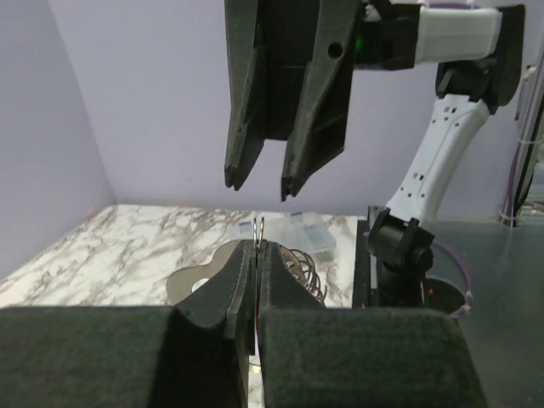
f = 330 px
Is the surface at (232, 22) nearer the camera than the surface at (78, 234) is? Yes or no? yes
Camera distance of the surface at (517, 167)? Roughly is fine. The camera sees the surface at (517, 167) at a depth of 67 centimetres.
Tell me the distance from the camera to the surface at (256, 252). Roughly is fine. The range from the camera to the surface at (256, 252) is 13 centimetres.
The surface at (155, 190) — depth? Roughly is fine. The surface at (155, 190) has a depth from the camera of 96 centimetres.
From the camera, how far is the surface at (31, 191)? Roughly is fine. Seen from the camera, the surface at (31, 191) lies at a depth of 75 centimetres.
